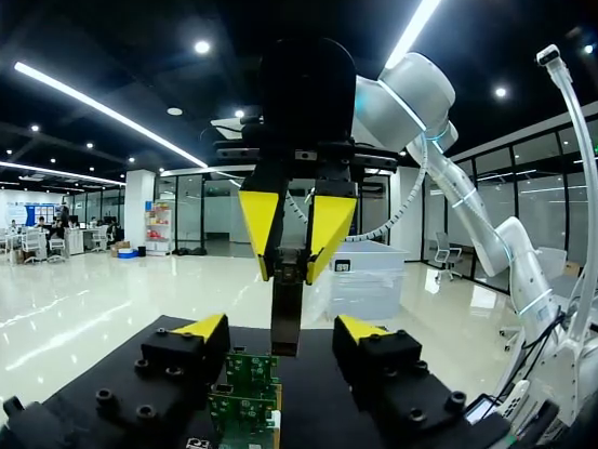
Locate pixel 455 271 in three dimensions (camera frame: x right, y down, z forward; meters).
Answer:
(3.555, 1.007, 4.176)

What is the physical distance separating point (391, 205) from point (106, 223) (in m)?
7.991

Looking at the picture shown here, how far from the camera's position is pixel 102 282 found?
103.15 inches

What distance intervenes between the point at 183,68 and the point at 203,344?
2883 mm

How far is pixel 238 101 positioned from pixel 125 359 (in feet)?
10.820

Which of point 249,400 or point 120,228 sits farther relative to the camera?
point 120,228

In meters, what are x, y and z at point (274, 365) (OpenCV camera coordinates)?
(-0.028, 0.166, 0.231)

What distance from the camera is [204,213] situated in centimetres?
560.1

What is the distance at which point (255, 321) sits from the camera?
224.6cm

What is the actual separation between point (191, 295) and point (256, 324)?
3.962 ft

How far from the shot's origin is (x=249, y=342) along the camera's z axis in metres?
0.514

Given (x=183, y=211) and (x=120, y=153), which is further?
(x=183, y=211)

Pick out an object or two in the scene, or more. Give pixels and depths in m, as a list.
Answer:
- optical module (287, 304): 0.105 m

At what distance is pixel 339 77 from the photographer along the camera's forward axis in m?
0.131

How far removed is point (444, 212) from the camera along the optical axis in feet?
15.091

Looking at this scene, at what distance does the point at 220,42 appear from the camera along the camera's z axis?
1630 mm

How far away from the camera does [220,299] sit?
2.810 meters

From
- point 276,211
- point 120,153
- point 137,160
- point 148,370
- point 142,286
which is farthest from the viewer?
point 137,160
